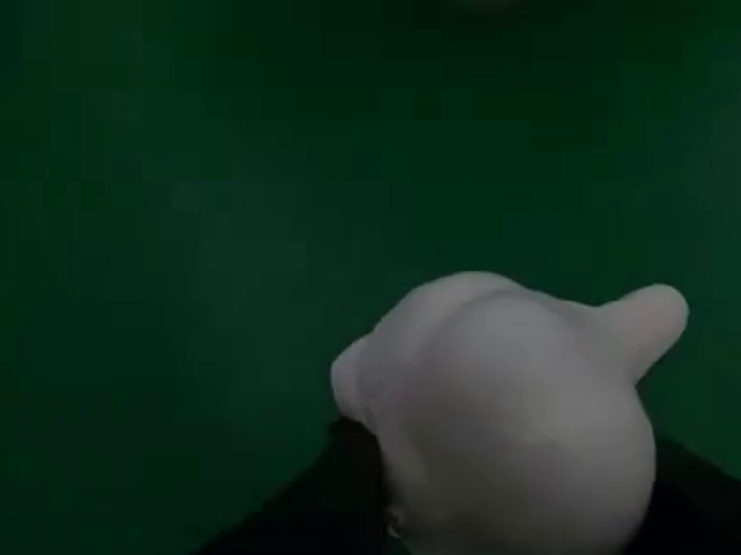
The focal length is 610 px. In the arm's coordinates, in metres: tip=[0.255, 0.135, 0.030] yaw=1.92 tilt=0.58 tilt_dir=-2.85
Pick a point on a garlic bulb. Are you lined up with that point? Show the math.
Garlic bulb: pixel (497, 443)
Where the gripper would land: (506, 446)
Error right in the picture ≈ -0.005 m
Error up in the picture ≈ -0.001 m
Picture right, in the arm's axes = (cos(yaw), sin(yaw)) = (cos(1.92), sin(1.92)) = (-0.342, 0.940)
Picture up, in the arm's axes = (-sin(yaw), cos(yaw)) = (-0.940, -0.342)
Move = error right · picture right + error up · picture up = -0.005 · (-0.342, 0.940) + (-0.001) · (-0.940, -0.342) = (0.003, -0.004) m
Target = tip + move = (0.255, 0.135) + (0.003, -0.004) = (0.258, 0.131) m
Length of the move = √(0.003² + (-0.004)²) = 0.005 m
Lined up (within 0.02 m)? 0.005 < 0.02, so yes
